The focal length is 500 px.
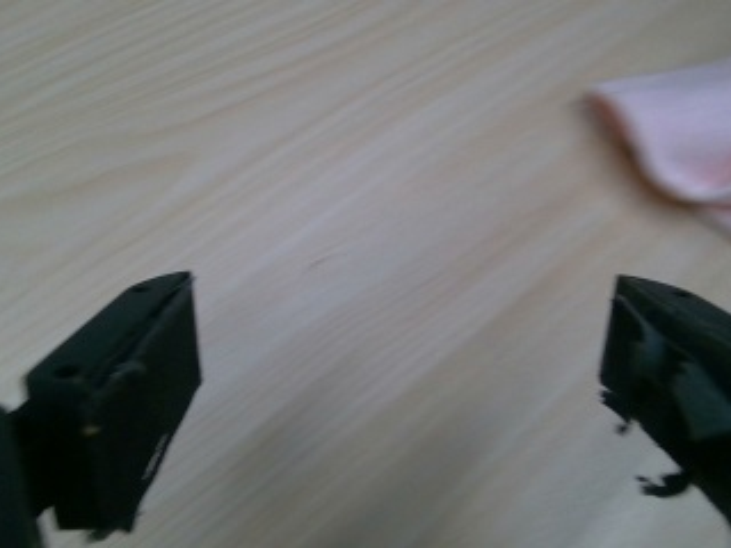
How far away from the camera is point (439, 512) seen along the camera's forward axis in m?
0.122

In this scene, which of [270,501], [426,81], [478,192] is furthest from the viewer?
[426,81]

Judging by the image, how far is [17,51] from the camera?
0.191 m

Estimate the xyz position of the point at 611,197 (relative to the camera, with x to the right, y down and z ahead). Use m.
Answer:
(0.086, -0.027, 0.175)

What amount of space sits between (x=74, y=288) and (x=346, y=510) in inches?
3.94

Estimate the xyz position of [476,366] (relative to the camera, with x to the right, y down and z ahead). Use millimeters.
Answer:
(31, 26, 142)

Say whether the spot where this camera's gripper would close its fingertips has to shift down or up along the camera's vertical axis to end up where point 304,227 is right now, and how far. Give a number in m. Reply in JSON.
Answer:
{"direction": "up", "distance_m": 0.023}

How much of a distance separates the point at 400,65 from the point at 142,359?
0.167 meters

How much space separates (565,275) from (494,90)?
8.5 centimetres

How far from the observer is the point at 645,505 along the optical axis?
12.6 cm

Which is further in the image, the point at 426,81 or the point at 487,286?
the point at 426,81

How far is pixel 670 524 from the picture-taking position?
0.125m

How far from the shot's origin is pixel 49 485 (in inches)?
2.60

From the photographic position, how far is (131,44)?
197mm

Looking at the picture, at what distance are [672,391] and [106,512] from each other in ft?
0.275

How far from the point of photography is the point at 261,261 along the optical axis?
0.503 feet

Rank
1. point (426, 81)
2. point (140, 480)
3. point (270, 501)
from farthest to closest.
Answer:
point (426, 81)
point (270, 501)
point (140, 480)

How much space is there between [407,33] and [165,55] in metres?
0.101

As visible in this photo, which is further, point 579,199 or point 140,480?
point 579,199

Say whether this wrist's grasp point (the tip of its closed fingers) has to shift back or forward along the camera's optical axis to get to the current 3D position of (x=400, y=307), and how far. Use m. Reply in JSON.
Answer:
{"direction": "forward", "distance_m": 0.035}

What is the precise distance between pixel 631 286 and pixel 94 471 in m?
0.090

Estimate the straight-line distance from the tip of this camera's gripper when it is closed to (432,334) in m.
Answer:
0.035

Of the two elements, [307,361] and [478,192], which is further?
[478,192]

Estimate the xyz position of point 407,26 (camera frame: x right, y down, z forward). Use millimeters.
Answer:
(18, -107, 215)

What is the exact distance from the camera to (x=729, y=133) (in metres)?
0.192

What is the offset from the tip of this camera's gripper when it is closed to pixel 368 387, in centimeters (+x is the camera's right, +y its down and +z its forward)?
(-0.7, 2.4, 2.3)

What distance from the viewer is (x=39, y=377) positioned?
65 mm
